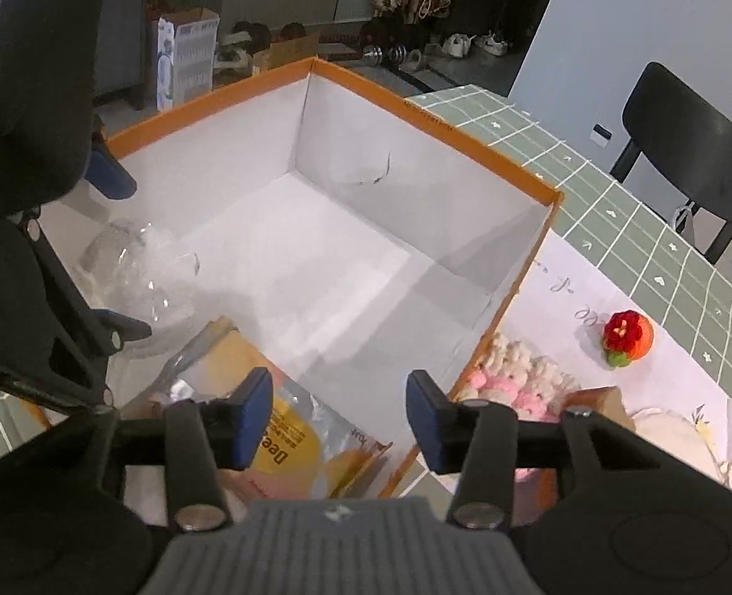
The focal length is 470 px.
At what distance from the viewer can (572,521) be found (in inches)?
2.07

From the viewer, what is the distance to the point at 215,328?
281 millimetres

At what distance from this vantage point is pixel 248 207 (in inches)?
14.45

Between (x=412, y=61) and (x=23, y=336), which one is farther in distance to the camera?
(x=412, y=61)

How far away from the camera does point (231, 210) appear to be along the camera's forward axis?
359 mm

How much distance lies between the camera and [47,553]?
0.040 m

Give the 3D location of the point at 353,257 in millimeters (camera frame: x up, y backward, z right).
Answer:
(30, -362, -10)

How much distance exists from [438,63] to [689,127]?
86.08 inches

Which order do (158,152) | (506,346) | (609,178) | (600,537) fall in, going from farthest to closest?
1. (609,178)
2. (506,346)
3. (158,152)
4. (600,537)

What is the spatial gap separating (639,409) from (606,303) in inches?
4.46

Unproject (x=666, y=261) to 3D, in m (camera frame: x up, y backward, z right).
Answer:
(0.038, -0.496, 0.370)

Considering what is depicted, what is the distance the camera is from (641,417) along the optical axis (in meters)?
0.338

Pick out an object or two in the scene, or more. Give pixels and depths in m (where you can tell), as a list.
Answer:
- bag (139, 270): 0.225 m
- red knitted fruit (628, 337): 0.345 m
- black chair (710, 151): 0.740 m
- brown cushion (602, 405)

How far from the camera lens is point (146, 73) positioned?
151.7cm

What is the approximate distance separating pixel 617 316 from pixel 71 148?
0.391 meters

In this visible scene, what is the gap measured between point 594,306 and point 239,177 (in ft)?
1.098

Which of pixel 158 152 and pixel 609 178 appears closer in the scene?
pixel 158 152

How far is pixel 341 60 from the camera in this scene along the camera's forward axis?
223.8 centimetres
